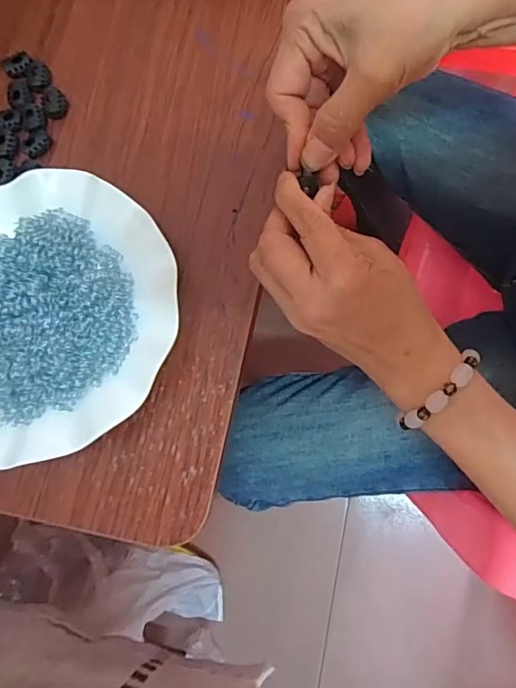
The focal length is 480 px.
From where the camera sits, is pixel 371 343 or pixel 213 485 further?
pixel 213 485

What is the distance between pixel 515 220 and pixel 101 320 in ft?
1.252

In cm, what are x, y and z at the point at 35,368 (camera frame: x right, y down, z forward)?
(-13.2, 1.2, 32.1)

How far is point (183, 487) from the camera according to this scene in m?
0.327

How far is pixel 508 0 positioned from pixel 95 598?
0.800 m

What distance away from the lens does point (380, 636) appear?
0.806 m

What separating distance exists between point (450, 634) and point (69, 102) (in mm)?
916

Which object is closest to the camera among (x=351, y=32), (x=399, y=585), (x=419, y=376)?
(x=351, y=32)

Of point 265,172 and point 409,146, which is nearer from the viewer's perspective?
point 265,172

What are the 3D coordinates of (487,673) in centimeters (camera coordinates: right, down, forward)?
(36.0, 50.2, 75.9)

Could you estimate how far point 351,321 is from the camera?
0.801 feet

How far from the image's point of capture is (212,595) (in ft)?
2.525

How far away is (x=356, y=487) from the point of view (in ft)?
1.358

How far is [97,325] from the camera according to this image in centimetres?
32.5

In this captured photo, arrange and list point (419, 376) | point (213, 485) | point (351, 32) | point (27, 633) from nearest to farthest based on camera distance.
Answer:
point (351, 32) < point (419, 376) < point (213, 485) < point (27, 633)

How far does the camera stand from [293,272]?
0.829ft

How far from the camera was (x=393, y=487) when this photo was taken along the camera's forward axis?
41.0 cm

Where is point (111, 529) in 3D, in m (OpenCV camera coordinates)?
(-0.087, 0.111, 0.328)

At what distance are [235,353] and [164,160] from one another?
15.1cm

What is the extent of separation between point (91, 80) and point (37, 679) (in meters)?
0.434

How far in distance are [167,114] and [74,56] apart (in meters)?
0.091

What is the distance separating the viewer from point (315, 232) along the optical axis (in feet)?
0.810

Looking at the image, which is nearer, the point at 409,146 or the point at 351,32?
the point at 351,32
